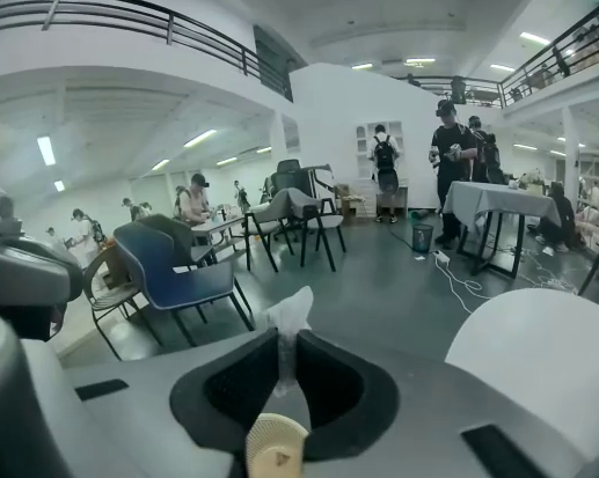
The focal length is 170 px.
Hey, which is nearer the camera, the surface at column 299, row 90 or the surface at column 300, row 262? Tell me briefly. The surface at column 300, row 262 is closest.
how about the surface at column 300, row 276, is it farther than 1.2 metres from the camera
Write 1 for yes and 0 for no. 1
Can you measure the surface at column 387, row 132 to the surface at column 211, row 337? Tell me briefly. Somewhere around 4.40 metres.
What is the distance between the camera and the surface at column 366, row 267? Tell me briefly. The surface at column 366, row 267 sits about 1.70 metres away.
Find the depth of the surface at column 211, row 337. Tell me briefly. Roughly 1.02 metres.
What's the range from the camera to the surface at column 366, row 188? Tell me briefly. 3.47 metres, roughly.
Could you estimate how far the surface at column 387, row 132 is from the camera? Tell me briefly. Close to 3.20 metres.
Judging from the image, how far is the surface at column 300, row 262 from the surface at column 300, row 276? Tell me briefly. The distance is about 0.21 metres.
